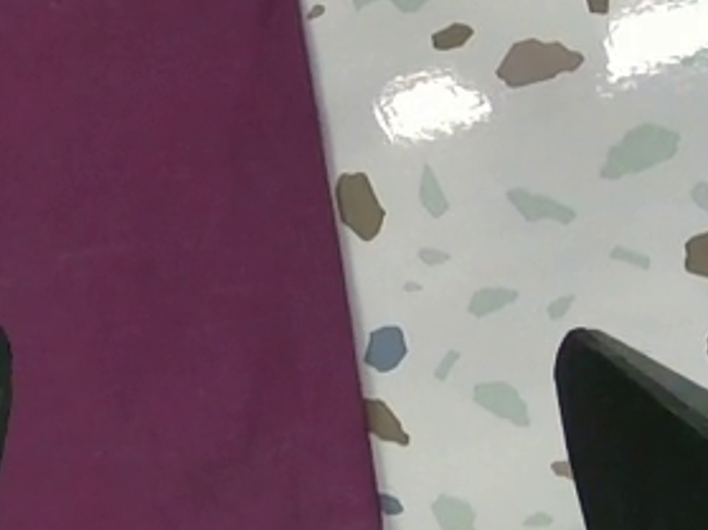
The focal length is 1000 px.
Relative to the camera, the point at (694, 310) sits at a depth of 279 mm.
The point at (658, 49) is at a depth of 250 mm.
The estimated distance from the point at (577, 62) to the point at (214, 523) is 189 mm.
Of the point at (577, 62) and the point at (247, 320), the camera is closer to the point at (577, 62).
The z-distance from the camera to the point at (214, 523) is 333 mm.
